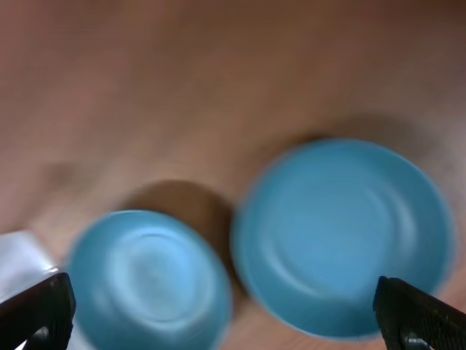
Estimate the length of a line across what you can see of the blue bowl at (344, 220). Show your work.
Actual span ≈ 21.2 cm
Edges: (255, 297), (427, 176)
Span in pixels = √((427 - 255)² + (297 - 176)²) = 210 px
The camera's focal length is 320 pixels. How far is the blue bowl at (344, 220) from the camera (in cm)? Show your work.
Depth = focal length × actual span / span in pixels = 320 × 21.2 / 210 = 32.3 cm
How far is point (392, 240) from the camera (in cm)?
33.3
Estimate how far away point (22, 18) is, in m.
0.391
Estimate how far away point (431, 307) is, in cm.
7.1
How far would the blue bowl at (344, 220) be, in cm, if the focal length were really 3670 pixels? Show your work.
Depth = focal length × actual span / span in pixels = 3670 × 21.2 / 210 = 370.5 cm
